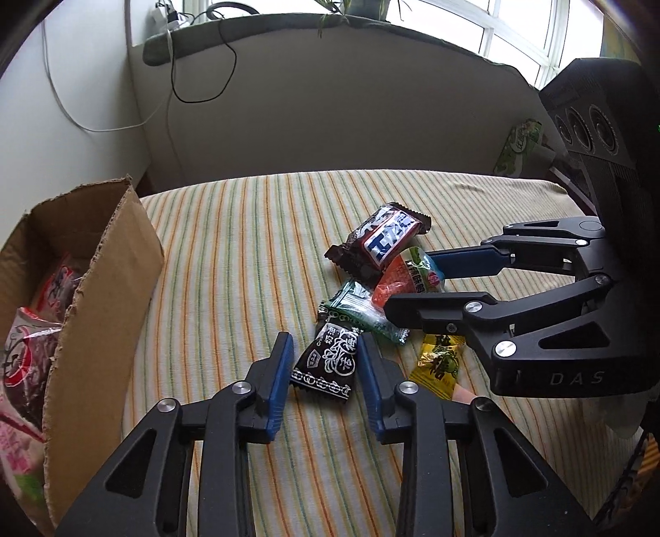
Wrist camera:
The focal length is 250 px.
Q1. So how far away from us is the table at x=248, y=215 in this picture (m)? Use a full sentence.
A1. Measured from the camera, the table at x=248, y=215 is 0.177 metres away.

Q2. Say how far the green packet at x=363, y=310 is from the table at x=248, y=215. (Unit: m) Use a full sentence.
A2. Going straight from the green packet at x=363, y=310 to the table at x=248, y=215 covers 0.110 metres.

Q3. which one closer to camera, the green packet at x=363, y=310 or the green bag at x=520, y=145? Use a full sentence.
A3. Looking at the green packet at x=363, y=310 and the green bag at x=520, y=145, the camera sits closer to the green packet.

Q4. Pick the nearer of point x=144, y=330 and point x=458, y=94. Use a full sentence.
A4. Comparing point x=144, y=330 with point x=458, y=94, the nearer to the camera is point x=144, y=330.

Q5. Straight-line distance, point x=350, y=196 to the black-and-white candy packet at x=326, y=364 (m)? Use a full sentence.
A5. The 3D distance between point x=350, y=196 and the black-and-white candy packet at x=326, y=364 comes to 0.140 metres.

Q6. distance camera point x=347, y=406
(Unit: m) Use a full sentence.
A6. The image puts point x=347, y=406 at a depth of 0.109 metres.

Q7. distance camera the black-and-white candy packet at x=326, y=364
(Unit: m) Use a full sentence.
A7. The camera is separated from the black-and-white candy packet at x=326, y=364 by 0.111 metres.

